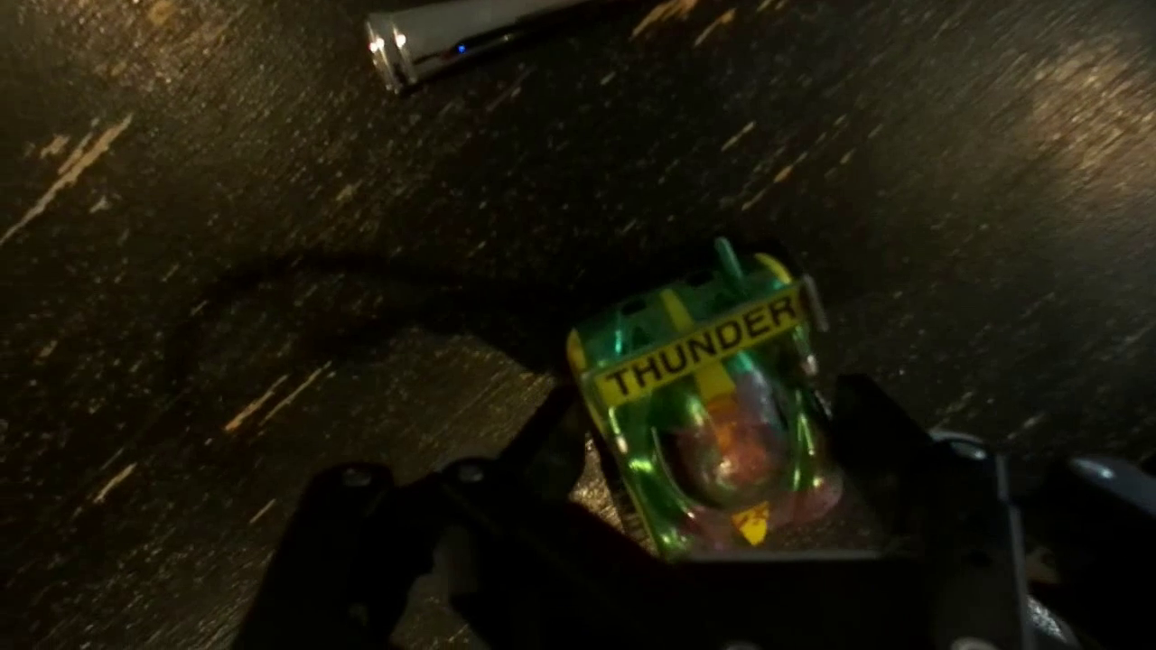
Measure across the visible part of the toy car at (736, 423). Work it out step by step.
Actual size ≈ 6.3 cm
Edge pixels: (671, 283), (784, 525)
Apparent size = √((784 - 671)² + (525 - 283)²) = 267 px
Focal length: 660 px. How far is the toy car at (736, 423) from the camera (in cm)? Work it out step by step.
Depth = focal length · actual size / apparent size = 660 · 6.3 / 267 = 15.6 cm
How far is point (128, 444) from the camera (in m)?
0.175
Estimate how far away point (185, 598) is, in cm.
18.7
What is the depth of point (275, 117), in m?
0.161
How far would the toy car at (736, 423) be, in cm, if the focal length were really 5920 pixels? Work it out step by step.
Depth = focal length · actual size / apparent size = 5920 · 6.3 / 267 = 139.7 cm
